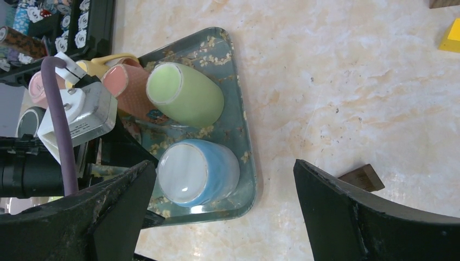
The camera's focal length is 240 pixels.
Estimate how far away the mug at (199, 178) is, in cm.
28.4
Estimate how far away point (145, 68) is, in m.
0.456
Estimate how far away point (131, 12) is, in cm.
50.3
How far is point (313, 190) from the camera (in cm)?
11.7
